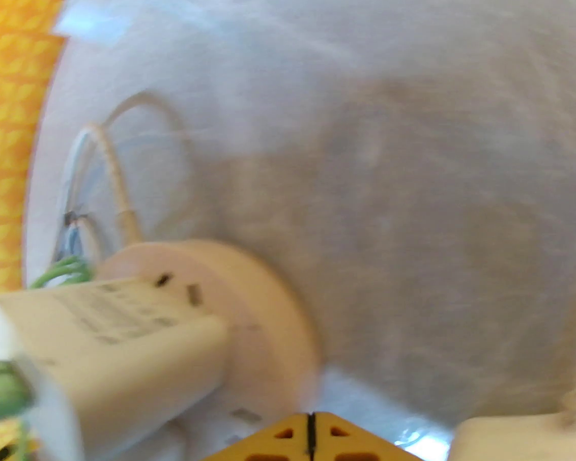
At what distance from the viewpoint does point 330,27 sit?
0.381 feet

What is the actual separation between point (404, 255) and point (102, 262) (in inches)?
7.52

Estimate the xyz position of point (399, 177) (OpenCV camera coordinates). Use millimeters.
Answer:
(35, -17, 102)

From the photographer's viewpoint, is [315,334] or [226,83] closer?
[315,334]

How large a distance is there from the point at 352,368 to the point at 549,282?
0.233 ft

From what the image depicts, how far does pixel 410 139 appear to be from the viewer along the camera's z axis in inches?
3.94

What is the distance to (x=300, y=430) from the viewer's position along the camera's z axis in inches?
3.01

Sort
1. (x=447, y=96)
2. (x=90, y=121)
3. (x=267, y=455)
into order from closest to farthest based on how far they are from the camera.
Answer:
(x=267, y=455), (x=447, y=96), (x=90, y=121)

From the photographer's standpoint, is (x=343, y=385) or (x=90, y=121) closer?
(x=343, y=385)

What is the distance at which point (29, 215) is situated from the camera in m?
0.362

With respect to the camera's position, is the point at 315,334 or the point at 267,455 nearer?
the point at 267,455

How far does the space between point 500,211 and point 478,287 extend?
0.023 metres

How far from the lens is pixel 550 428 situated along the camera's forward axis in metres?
0.059

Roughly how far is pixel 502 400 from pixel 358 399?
51 mm

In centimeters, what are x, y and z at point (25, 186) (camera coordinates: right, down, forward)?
(-40.5, -7.3, 39.6)

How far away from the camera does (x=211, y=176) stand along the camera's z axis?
14.7 cm

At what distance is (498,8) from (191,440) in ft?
0.636

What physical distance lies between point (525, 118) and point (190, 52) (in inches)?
6.47

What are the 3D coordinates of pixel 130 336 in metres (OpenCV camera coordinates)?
(-0.040, 0.026, 0.076)

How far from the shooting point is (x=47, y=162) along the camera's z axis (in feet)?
1.034

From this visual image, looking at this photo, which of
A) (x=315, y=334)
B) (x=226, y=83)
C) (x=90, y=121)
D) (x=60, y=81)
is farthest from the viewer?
(x=60, y=81)

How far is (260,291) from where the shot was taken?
10.5 cm

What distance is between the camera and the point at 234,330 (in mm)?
98
